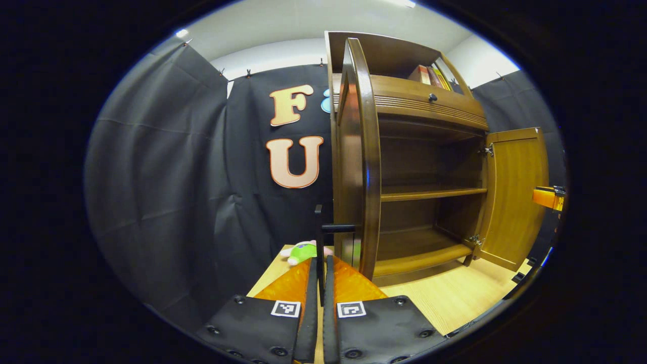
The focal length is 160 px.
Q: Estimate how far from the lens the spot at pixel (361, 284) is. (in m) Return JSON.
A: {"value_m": 0.083}
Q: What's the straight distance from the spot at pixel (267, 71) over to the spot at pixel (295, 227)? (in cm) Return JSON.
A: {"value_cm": 131.4}
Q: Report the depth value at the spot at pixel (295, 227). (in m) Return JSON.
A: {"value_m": 0.979}
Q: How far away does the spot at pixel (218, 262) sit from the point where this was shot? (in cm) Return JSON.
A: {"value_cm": 62.2}
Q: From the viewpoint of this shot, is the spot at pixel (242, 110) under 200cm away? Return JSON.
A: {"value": true}
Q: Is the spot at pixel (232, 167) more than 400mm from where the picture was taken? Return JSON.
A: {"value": true}
